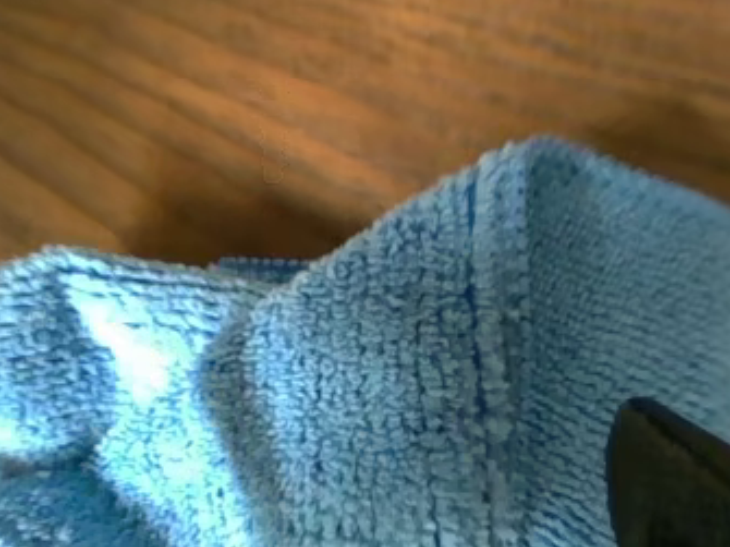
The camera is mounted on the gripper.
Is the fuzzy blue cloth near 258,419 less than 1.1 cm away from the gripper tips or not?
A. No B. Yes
A.

